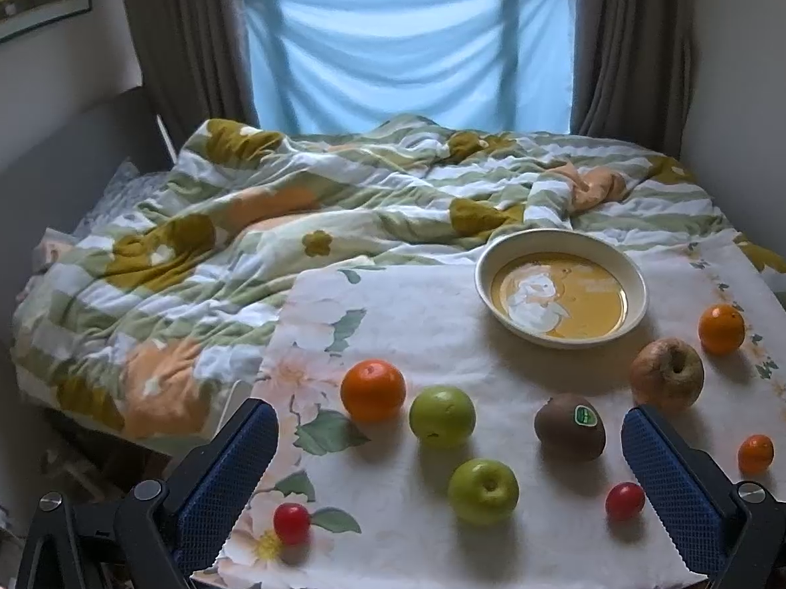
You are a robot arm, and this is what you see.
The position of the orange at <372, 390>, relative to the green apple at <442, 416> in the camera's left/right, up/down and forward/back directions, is 6 centimeters to the left, 1 centimeter up and 3 centimeters forward.
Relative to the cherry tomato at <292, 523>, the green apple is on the right in the image.
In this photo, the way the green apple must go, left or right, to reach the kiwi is right.
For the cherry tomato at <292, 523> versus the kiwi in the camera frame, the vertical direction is down.
